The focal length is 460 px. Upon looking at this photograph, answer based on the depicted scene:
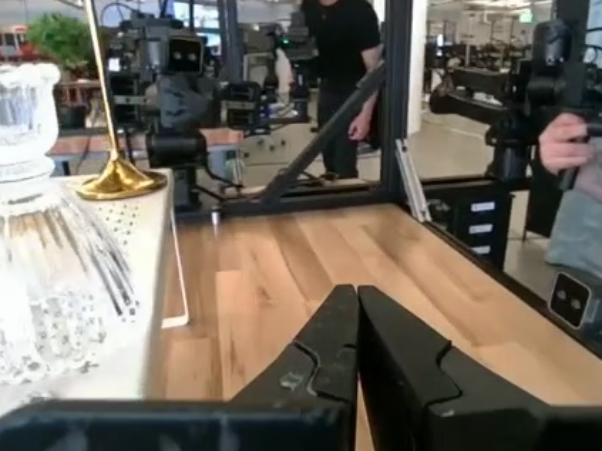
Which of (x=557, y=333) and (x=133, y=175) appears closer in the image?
(x=133, y=175)

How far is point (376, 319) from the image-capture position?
0.085m

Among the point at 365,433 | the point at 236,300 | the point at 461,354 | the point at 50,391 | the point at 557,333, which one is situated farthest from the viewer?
the point at 236,300

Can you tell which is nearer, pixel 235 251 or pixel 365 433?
pixel 365 433

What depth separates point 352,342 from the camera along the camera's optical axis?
77 millimetres

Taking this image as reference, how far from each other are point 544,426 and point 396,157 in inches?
28.77

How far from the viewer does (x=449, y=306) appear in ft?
1.419

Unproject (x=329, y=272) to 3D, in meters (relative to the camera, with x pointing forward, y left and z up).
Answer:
(0.511, -0.032, -0.052)

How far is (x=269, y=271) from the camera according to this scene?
20.58 inches

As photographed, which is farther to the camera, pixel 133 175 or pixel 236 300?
pixel 236 300

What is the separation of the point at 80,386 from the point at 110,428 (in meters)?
0.110

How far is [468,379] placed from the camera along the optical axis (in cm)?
6.3

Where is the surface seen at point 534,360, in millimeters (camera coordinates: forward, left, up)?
(353, -184, -107)

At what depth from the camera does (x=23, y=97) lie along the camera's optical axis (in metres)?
0.150

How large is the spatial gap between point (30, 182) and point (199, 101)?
44.5cm

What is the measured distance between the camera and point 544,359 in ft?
1.163

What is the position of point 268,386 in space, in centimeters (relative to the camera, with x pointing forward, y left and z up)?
(6.3, 0.4, -2.2)

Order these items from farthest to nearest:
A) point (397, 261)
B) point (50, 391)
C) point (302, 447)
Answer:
point (397, 261) → point (50, 391) → point (302, 447)

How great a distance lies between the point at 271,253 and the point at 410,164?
0.289 meters

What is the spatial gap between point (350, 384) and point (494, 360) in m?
0.338

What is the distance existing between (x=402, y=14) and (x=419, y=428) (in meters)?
0.742

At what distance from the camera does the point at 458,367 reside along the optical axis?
66 mm

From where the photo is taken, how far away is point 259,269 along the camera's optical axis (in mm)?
528
